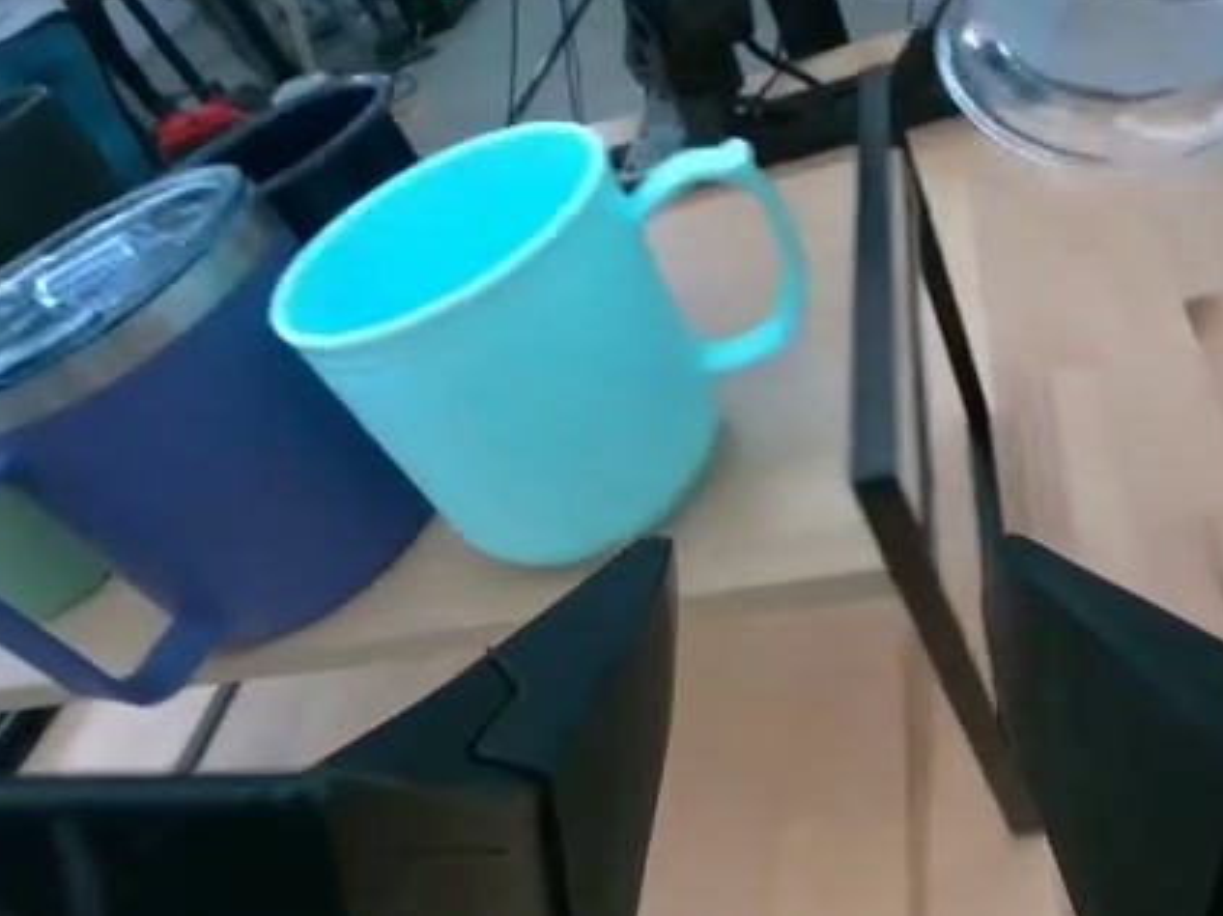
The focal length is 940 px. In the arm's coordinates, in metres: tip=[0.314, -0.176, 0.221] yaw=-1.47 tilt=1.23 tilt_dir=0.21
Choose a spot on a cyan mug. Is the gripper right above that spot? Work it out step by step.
Cyan mug: at (511, 352)
Where the gripper would land: below the image
Gap right in the image ≈ -0.067 m
Gap up in the image ≈ 0.087 m
Image right, in the arm's axes = (cos(yaw), sin(yaw)) = (cos(-1.47), sin(-1.47)) = (0.101, -0.995)
Image up, in the arm's axes = (-sin(yaw), cos(yaw)) = (0.995, 0.101)
Move = gap right × image right + gap up × image up = -0.067 × (0.101, -0.995) + 0.087 × (0.995, 0.101) = (0.080, 0.075) m
Target = tip + move = (0.314, -0.176) + (0.080, 0.075) = (0.394, -0.101) m
Distance to move = √(0.080² + 0.075²) = 0.110 m
Lined up (within 0.02 m)? 0.110 ≥ 0.02, so no
